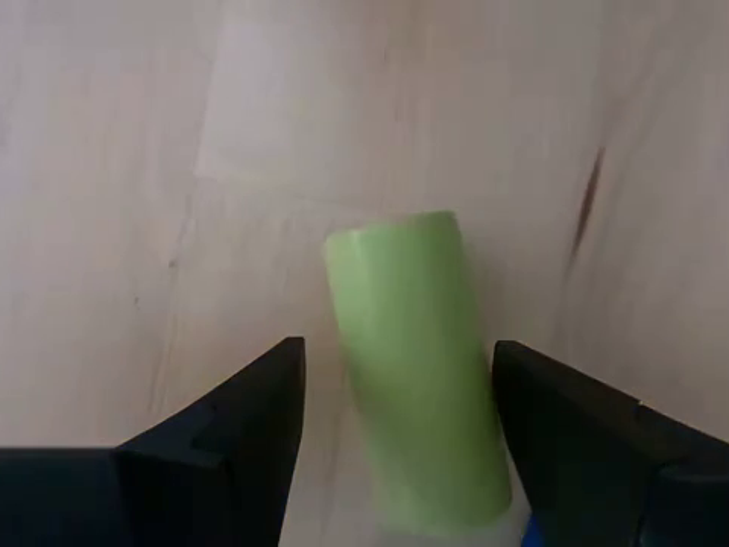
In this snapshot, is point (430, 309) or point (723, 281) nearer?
point (430, 309)

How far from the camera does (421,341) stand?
95 millimetres

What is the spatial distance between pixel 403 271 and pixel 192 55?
0.077 m

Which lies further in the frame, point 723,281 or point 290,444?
point 723,281

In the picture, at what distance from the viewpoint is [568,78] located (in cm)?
12.5

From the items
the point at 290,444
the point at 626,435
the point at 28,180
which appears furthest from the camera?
the point at 28,180

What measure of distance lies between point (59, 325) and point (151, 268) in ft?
0.085

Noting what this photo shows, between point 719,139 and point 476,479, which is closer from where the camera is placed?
point 476,479

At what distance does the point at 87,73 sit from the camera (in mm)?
117

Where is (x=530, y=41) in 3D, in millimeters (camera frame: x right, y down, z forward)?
(42, -58, 125)

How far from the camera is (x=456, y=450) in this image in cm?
9.6

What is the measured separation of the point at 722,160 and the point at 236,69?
0.407ft

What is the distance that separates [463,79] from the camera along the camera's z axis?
0.405 ft

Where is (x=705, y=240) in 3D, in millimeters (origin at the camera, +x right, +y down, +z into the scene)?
(85, -8, 126)

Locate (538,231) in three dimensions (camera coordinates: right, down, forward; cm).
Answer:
(4.3, -1.0, 12.3)

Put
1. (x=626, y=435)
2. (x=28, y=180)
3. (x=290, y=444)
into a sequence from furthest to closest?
(x=28, y=180) > (x=290, y=444) > (x=626, y=435)

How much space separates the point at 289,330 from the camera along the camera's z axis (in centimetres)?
11.8

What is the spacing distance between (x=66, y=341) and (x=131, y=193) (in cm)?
3.9

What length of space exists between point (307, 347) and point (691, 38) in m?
0.124

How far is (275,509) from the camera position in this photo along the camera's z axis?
8.1 cm

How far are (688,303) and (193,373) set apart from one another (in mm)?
123

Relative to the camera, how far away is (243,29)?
120 millimetres

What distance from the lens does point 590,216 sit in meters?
0.124
